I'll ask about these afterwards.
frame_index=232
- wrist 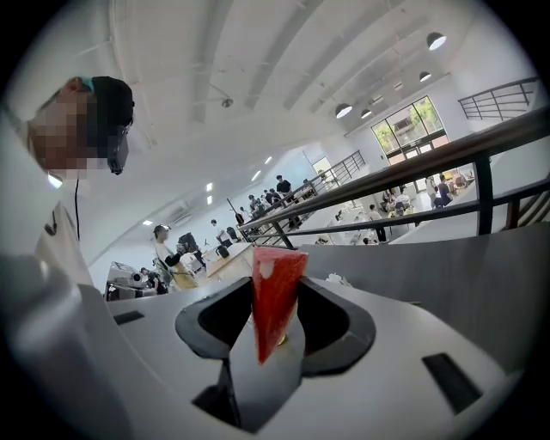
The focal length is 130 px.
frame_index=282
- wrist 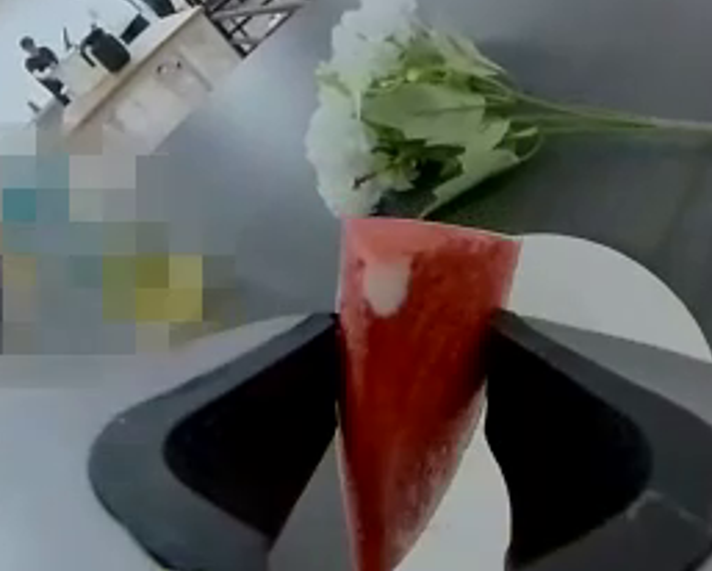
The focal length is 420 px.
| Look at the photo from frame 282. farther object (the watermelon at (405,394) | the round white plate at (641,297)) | the round white plate |
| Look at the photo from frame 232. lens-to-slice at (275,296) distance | 3 in |
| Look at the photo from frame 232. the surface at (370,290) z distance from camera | 13 in |
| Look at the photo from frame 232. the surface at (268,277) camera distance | 3 in |
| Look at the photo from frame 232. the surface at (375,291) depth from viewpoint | 12 in |
